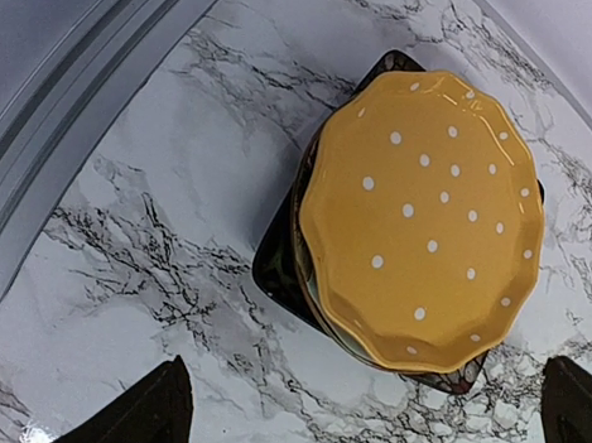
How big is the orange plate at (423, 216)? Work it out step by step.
Physical size ≈ 18.7 cm
Edge pixels: (421, 73), (421, 370)
Size in pixels = 370 − 73 = 297 px
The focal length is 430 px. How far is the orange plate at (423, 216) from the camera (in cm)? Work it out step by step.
Depth = focal length × physical size ÷ size in pixels = 430 × 18.7 ÷ 297 = 27.1 cm
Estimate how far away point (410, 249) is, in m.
0.262
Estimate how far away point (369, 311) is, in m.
0.243
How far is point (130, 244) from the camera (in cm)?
21.8
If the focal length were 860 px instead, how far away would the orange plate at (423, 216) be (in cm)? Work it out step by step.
Depth = focal length × physical size ÷ size in pixels = 860 × 18.7 ÷ 297 = 54.1 cm
